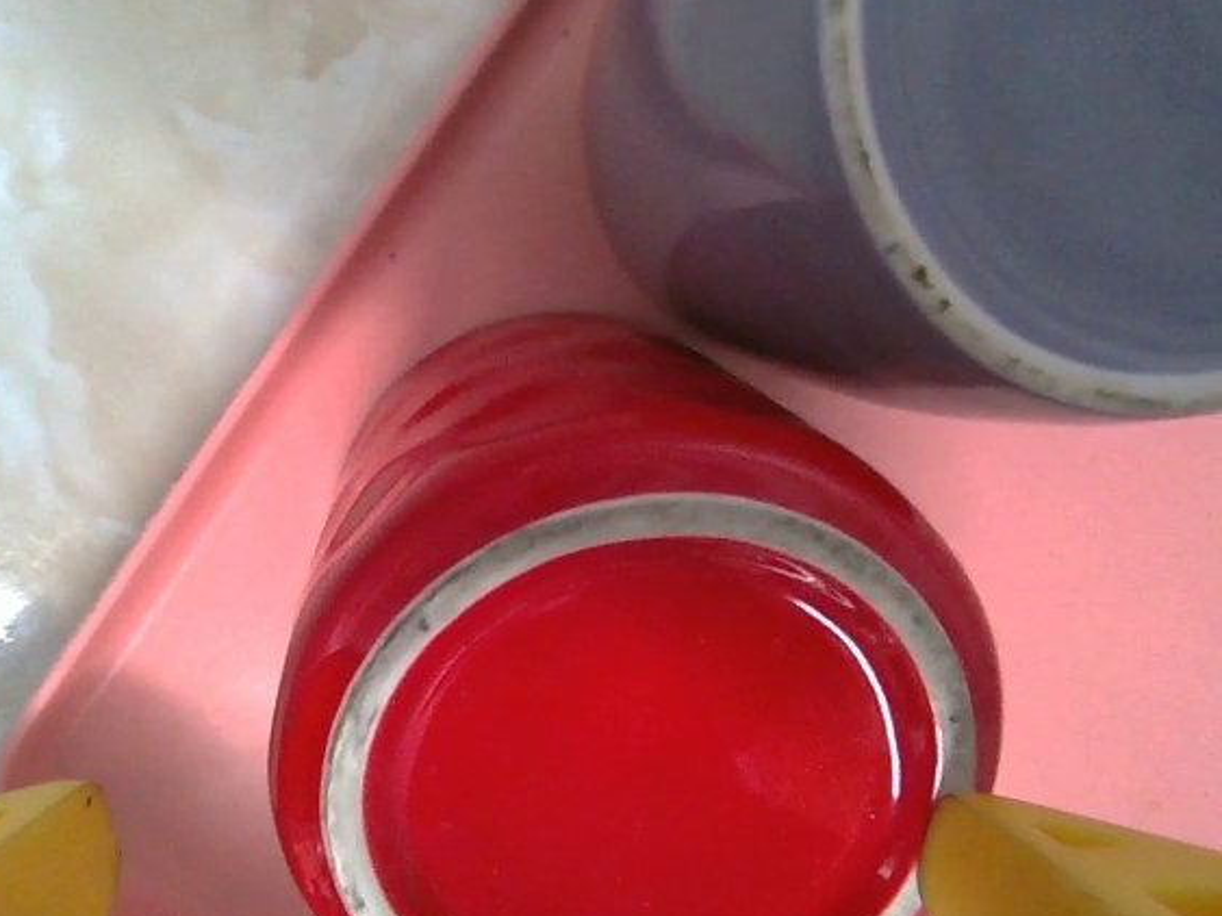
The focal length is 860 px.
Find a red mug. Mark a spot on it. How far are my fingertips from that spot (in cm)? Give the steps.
Where the fingertips would meet: pixel (520, 831), depth: about 9.4 cm
Red mug: pixel (641, 684), depth: about 8.3 cm
Ahead = object depth - fingertip depth = 8.3 - 9.4 = -1.1 cm
Right of the fingertips: about 1.2 cm
Down from the fingertips: about -1.8 cm
Straight-line distance = sqrt(ahead^2 + right^2 + down^2) = sqrt((-1.1)^2 + 1.2^2 + (-1.8)^2) = 2.4 cm
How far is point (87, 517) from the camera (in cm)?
16.7
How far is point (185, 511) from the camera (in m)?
0.162
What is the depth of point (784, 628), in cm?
8.1
